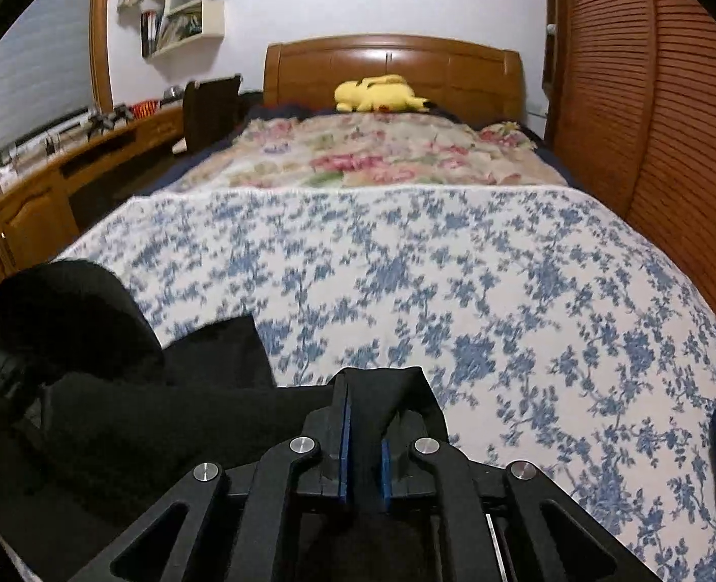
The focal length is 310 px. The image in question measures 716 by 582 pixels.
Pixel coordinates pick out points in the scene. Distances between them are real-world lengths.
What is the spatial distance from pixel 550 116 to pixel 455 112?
19.69 inches

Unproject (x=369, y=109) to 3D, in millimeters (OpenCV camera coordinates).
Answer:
(53, -910, 1395)

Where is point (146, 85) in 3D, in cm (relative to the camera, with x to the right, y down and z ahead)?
(-136.8, -135.5, 136.8)

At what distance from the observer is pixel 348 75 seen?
1393 mm

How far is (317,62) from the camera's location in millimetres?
1384

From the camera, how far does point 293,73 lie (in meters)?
1.423

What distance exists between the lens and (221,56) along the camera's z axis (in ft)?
4.646

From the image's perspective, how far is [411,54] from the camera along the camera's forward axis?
1.300 m

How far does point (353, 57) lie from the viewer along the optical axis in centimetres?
135.0

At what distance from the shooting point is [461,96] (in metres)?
1.350

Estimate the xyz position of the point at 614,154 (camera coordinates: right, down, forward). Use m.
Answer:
(0.790, -0.438, 0.669)

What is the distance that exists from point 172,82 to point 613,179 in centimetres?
244.1

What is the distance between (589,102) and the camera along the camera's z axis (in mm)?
760

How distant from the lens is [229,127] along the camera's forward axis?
1283mm
